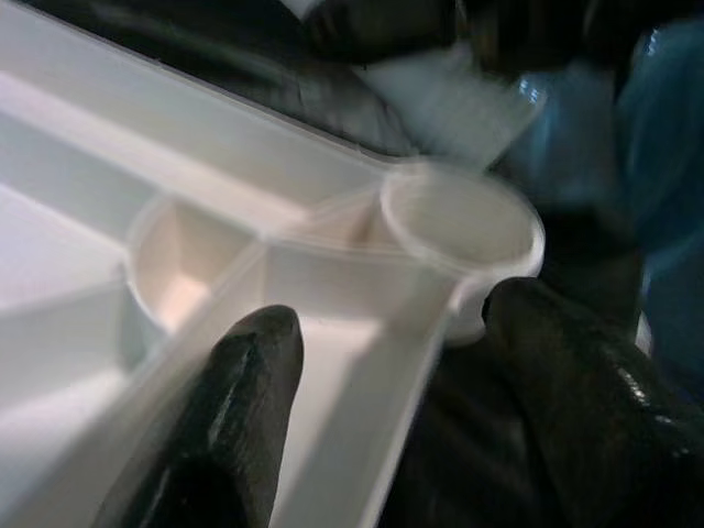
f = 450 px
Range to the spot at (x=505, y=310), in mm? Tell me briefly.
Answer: Seen from the camera, the spot at (x=505, y=310) lies at a depth of 99 mm.
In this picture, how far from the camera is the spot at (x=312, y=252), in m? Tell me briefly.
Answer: From the viewpoint of this photo, the spot at (x=312, y=252) is 0.136 m away.
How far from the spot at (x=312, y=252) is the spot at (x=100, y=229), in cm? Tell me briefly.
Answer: As the crow flies, the spot at (x=100, y=229) to the spot at (x=312, y=252) is 7.7 cm.
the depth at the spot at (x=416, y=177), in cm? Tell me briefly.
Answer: The spot at (x=416, y=177) is at a depth of 16.1 cm.
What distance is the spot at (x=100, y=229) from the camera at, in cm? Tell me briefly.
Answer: Measured from the camera, the spot at (x=100, y=229) is 15.3 cm away.
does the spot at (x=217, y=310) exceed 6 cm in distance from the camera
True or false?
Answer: True
